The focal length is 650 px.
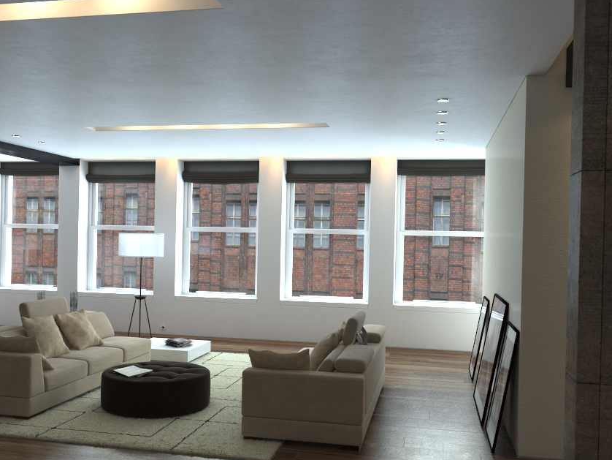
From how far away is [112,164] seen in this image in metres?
11.5

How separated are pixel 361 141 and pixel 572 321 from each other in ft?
18.8

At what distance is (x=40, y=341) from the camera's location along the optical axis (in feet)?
21.6

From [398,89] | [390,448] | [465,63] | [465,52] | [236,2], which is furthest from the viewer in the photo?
[398,89]

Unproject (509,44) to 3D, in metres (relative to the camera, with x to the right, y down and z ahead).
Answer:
(1.35, -1.23, 4.37)

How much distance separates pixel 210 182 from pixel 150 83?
5.59m

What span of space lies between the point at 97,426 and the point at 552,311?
12.8 feet

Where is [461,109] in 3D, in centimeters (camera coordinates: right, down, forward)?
(154, -119, 648)

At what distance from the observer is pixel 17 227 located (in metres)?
11.9

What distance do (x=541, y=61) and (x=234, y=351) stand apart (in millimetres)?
6307

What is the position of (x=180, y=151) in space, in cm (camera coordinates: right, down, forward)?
(-195, -121, 1003)

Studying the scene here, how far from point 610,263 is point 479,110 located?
3682mm

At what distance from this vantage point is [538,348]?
5.08 metres

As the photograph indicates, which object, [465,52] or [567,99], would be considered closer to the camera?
[465,52]

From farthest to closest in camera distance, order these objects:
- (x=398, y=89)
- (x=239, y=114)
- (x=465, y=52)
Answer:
(x=239, y=114) > (x=398, y=89) > (x=465, y=52)

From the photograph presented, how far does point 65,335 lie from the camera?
282 inches

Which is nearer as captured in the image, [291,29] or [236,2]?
[236,2]

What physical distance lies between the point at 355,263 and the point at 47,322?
532cm

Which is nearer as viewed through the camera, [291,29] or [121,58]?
[291,29]

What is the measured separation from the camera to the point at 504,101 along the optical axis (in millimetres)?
6079

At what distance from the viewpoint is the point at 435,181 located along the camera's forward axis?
10.5 metres

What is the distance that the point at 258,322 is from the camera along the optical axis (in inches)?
420

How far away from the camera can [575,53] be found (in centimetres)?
333
